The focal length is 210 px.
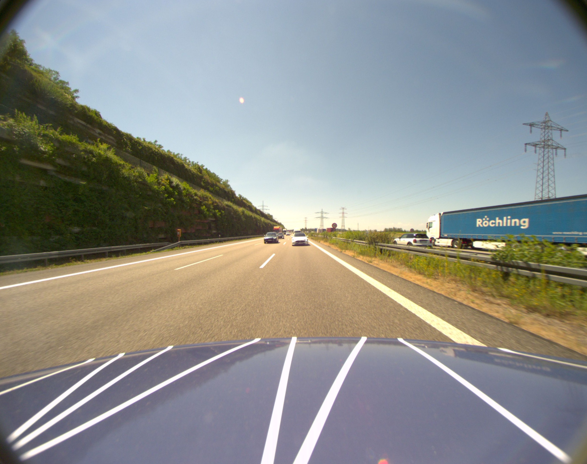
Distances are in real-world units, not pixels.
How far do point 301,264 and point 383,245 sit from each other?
4945mm

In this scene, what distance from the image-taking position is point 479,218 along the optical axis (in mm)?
18913

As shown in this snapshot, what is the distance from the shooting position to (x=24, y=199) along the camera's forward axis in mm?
11882

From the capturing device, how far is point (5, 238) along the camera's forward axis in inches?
440

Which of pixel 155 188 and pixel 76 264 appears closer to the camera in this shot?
pixel 76 264

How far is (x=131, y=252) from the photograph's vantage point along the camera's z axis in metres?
18.9

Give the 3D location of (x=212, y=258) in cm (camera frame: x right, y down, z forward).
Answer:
(-562, 163, 1414)

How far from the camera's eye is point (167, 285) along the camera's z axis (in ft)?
22.5

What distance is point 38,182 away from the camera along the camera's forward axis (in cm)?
1318

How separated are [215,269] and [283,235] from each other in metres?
40.4

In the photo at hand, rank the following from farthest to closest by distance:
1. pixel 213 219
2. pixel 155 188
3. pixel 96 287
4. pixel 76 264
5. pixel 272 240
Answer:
pixel 213 219, pixel 272 240, pixel 155 188, pixel 76 264, pixel 96 287

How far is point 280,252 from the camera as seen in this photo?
1726cm

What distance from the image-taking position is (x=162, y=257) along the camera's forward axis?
15218mm

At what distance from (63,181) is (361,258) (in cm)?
2129

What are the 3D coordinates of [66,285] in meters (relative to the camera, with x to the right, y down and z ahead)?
(-7.88, 1.77, 7.11)

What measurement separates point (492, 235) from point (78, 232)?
3295 centimetres

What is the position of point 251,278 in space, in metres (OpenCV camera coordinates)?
(-1.60, 1.61, 7.60)

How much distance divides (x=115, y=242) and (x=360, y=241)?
20794 mm

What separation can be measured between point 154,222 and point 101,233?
680 centimetres

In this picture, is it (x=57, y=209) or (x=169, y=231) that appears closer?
(x=57, y=209)

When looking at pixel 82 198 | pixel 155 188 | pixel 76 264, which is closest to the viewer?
pixel 76 264

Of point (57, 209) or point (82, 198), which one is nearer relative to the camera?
point (57, 209)

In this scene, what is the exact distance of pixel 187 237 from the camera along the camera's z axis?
95.8 ft
